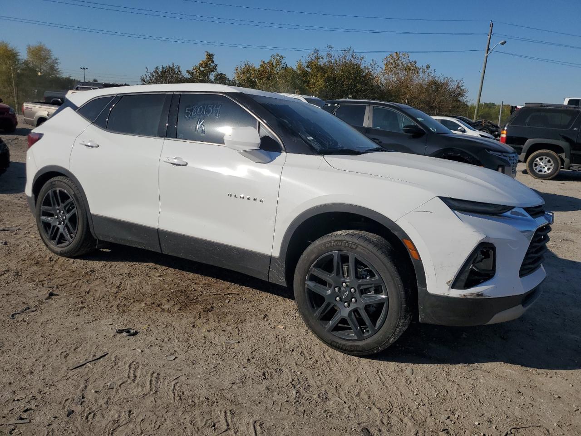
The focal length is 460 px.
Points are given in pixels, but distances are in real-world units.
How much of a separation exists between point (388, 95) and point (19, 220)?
3801 cm

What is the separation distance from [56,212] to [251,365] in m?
2.85

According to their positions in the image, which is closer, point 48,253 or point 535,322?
point 535,322

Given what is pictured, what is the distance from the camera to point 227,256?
3.63 meters

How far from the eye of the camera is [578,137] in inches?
494

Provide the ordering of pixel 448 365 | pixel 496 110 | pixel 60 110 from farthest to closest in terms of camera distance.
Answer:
1. pixel 496 110
2. pixel 60 110
3. pixel 448 365

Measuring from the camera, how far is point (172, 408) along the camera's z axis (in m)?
2.51

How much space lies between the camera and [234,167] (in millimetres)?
3520

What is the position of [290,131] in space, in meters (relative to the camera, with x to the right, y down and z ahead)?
(0.00, -0.66, 3.55)

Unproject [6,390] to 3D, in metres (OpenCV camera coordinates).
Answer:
(-1.59, 0.97, 2.58)

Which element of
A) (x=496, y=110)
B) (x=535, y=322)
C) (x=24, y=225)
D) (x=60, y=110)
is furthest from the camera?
(x=496, y=110)

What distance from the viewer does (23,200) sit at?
24.2ft

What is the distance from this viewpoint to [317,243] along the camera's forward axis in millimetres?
3195

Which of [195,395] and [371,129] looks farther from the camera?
[371,129]

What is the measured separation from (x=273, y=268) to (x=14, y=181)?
7.62m

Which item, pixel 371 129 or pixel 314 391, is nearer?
pixel 314 391

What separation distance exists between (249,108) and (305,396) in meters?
2.20

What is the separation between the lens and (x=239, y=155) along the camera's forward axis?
3549 millimetres

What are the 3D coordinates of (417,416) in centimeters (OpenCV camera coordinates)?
(71, 111, 258)

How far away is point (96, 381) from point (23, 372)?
18.3 inches

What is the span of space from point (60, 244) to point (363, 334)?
332cm

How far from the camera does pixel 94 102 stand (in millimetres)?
4551

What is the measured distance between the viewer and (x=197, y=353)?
3104mm
